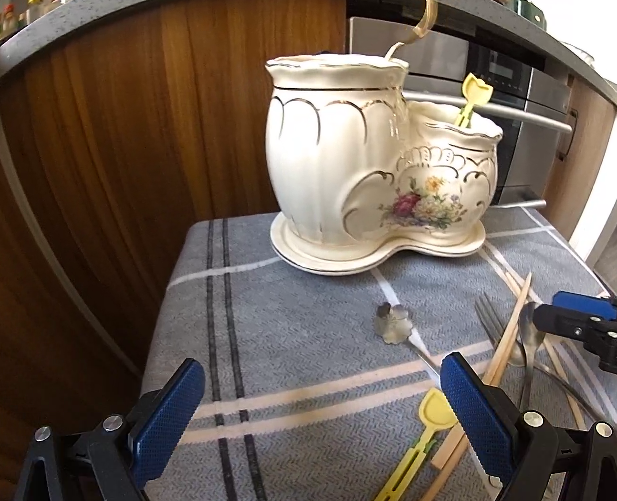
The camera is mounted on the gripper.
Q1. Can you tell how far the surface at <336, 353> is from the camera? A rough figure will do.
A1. Approximately 0.17 meters

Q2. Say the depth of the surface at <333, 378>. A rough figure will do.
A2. Approximately 0.16 meters

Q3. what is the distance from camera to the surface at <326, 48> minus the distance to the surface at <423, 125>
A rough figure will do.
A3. Approximately 0.13 meters

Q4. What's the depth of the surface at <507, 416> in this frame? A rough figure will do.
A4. Approximately 0.06 meters

